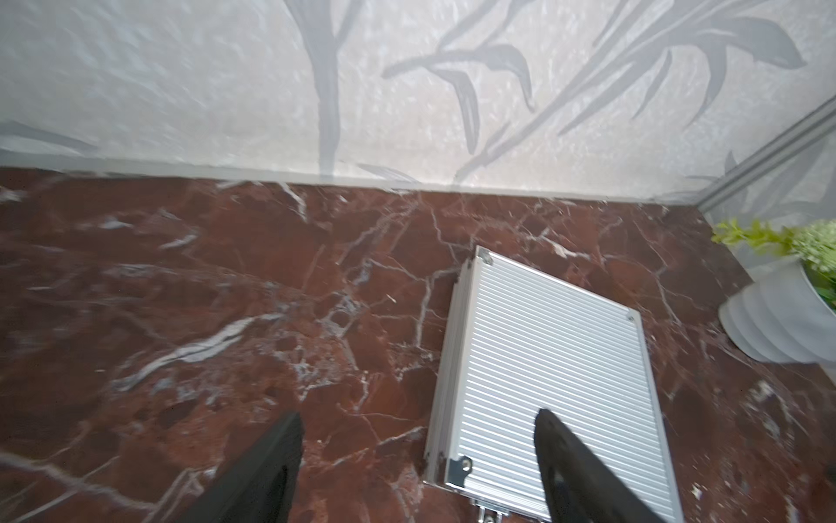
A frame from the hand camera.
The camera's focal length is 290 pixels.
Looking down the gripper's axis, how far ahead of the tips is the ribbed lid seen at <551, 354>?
14.7 centimeters.
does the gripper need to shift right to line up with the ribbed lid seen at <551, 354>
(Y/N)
Y.
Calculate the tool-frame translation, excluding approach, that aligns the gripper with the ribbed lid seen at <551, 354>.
Right: 12.8 centimeters, down: 11.2 centimeters.
